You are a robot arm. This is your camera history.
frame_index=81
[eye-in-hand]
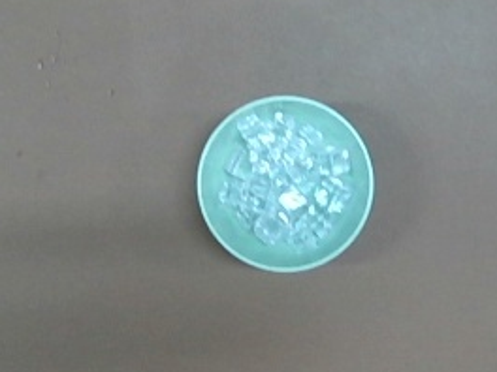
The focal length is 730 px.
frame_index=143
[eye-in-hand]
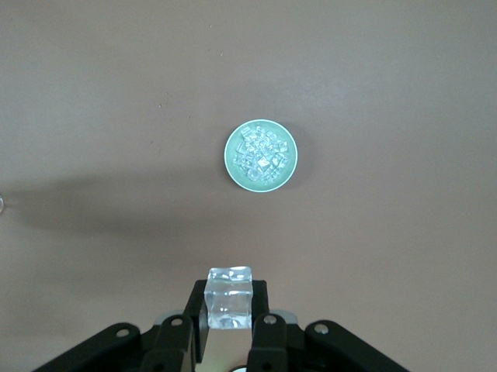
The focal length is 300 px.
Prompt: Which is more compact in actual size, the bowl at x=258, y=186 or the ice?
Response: the ice

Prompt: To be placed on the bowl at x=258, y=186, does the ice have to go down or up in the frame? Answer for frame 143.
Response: up

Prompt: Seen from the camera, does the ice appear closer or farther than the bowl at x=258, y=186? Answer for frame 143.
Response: closer

